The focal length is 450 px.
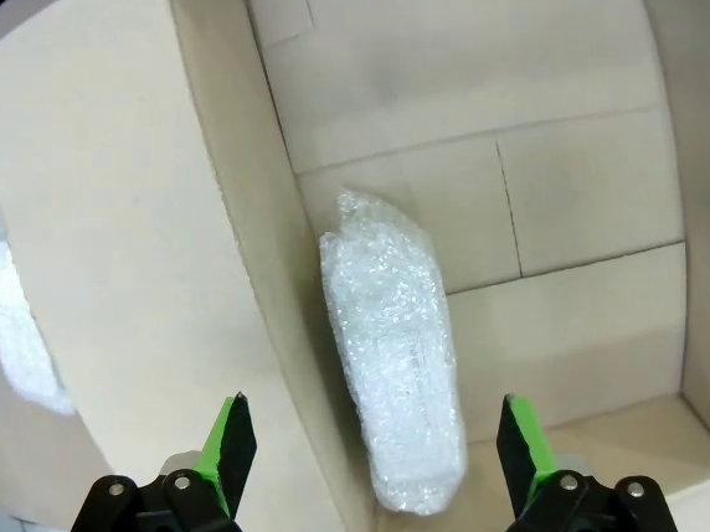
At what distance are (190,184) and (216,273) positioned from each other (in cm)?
3.9

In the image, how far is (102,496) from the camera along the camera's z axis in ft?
0.26

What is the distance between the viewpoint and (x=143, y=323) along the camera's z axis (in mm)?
186

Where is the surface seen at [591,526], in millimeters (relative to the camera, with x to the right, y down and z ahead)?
(55, 59, 81)

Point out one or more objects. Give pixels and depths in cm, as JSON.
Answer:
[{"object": "box", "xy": [449, 82], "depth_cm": 24.5}]

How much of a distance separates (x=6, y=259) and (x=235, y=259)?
0.23 metres

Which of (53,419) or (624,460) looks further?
(53,419)

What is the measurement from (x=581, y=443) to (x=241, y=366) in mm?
245

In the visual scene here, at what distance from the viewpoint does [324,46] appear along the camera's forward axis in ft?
0.81

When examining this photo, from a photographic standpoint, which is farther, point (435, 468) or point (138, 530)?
point (435, 468)

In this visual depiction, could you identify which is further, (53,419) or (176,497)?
(53,419)

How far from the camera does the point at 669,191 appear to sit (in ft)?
0.80

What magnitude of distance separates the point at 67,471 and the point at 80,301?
380mm

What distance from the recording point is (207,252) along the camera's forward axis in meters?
0.18

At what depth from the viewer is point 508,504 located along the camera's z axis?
251mm

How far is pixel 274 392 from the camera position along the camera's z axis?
0.20 metres

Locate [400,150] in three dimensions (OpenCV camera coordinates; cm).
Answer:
(2.7, -6.8, 26.0)

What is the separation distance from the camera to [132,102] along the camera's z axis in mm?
160
